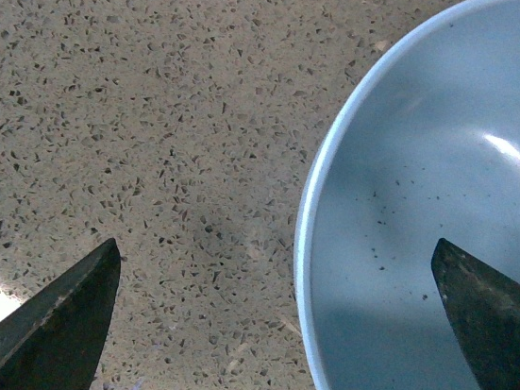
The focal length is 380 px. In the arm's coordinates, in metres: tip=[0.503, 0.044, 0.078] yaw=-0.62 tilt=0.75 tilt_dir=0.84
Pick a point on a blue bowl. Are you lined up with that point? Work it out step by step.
Blue bowl: at (427, 186)
Spot straight below the gripper: (271, 251)
Gap right in the picture ≈ 0.066 m
Gap up in the picture ≈ 0.026 m
Picture right, in the arm's axes = (cos(yaw), sin(yaw)) = (cos(-0.62), sin(-0.62)) = (0.814, -0.581)
Picture up, in the arm's axes = (-sin(yaw), cos(yaw)) = (0.581, 0.814)
Move = gap right * picture right + gap up * picture up = 0.066 * (0.814, -0.581) + 0.026 * (0.581, 0.814) = (0.069, -0.017) m
Goal = tip + move = (0.503, 0.044) + (0.069, -0.017) = (0.572, 0.027) m
Length of the move = sqrt(0.069^2 + (-0.017)^2) = 0.071 m
Lined up (within 0.02 m)? 0.071 >= 0.02, so no
